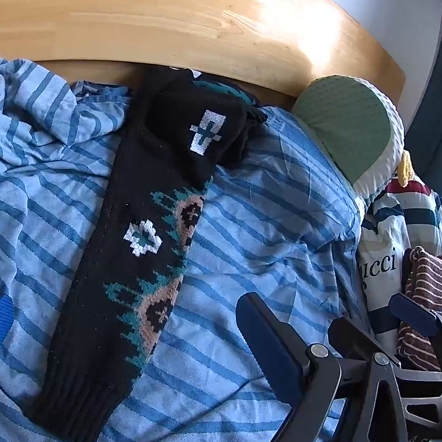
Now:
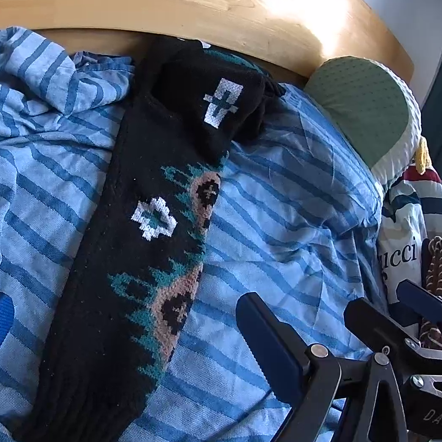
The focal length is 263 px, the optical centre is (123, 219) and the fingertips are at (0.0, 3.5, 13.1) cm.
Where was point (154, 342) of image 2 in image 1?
[139, 338]
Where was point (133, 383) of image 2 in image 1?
[121, 370]
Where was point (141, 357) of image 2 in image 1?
[128, 350]
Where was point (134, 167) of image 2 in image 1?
[127, 193]
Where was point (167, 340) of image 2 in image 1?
[150, 337]
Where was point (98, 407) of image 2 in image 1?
[93, 390]
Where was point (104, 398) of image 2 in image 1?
[98, 382]
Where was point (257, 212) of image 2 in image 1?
[236, 230]
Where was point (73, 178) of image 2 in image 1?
[75, 203]
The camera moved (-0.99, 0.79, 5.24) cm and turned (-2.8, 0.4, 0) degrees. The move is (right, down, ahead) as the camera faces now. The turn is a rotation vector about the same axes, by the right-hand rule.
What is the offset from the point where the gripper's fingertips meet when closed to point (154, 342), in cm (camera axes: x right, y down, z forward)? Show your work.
Same point in image 1: (139, 338)
Lens distortion: large, but it has little effect on this depth
Without the rotation = (139, 338) rotated by (2.8, -0.4, 0) degrees = (137, 323)
Shift in y = 323 - 342 = -19 px
Pixels from centre = 323 - 219 = 104 px
Depth = (focal length * move down - pixels from centre * move ahead) / shift = (263 * 0.79 - 104 * 5.24) / (-19) = (207.77 - 544.96) / (-19) = -337.19 / (-19) = 17.7 cm
Right of the camera ≈ 2.2 cm
Down from the camera ≈ 9.0 cm
From the fingertips = (right, down, depth) - fingertips = (2.2, 9.0, 17.7) - (0.0, 3.5, 13.1) = (2.2, 5.5, 4.6) cm
Is that point where the fingertips would close? no
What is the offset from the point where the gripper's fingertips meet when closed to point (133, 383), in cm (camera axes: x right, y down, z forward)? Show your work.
Same point in image 1: (121, 370)
Lens distortion: large, but it has little effect on this depth
Without the rotation = (121, 370) rotated by (2.8, -0.4, 0) degrees = (119, 353)
Shift in y = 353 - 383 = -30 px
Pixels from centre = 353 - 219 = 134 px
Depth = (focal length * move down - pixels from centre * move ahead) / shift = (263 * 0.79 - 134 * 5.24) / (-30) = (207.77 - 702.16) / (-30) = -494.39 / (-30) = 16.5 cm
Right of the camera ≈ 0.7 cm
Down from the camera ≈ 12.0 cm
From the fingertips = (right, down, depth) - fingertips = (0.7, 12.0, 16.5) - (0.0, 3.5, 13.1) = (0.7, 8.5, 3.4) cm
Is that point where the fingertips would close? no
